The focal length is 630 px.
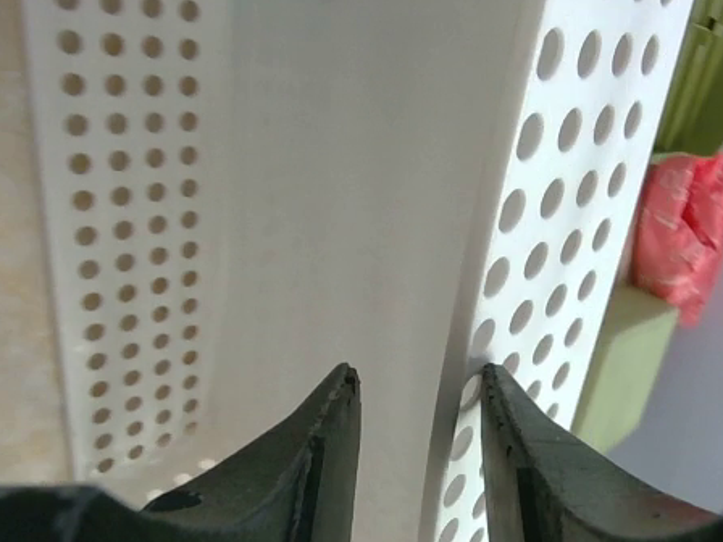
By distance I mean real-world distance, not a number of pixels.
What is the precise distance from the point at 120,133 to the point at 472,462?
0.622 ft

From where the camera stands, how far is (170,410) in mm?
324

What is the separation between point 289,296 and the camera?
0.898 ft

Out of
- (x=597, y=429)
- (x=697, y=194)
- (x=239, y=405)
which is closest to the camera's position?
(x=239, y=405)

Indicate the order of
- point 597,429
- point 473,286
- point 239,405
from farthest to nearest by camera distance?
point 597,429 → point 239,405 → point 473,286

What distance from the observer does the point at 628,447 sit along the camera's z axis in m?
0.991

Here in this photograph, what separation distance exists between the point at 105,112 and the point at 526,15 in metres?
0.185

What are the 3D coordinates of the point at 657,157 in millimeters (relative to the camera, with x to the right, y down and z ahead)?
(176, -68, 363)

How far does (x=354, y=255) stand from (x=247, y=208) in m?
0.070

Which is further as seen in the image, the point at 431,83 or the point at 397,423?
the point at 397,423

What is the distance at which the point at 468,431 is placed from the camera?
148mm

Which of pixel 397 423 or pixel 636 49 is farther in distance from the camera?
pixel 397 423

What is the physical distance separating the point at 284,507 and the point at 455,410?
7.7 cm

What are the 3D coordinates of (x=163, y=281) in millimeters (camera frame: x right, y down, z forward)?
(-90, 5, 297)

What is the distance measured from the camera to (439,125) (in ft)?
0.644

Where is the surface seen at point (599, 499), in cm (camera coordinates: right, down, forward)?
(2.7, 2.6, 6.9)

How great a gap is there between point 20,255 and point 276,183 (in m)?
0.102

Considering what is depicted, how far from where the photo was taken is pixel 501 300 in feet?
0.460

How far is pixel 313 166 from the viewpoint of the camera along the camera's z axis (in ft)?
0.802

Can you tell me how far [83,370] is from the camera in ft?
0.928

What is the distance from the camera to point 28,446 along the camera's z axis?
0.282 m

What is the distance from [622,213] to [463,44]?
0.220ft
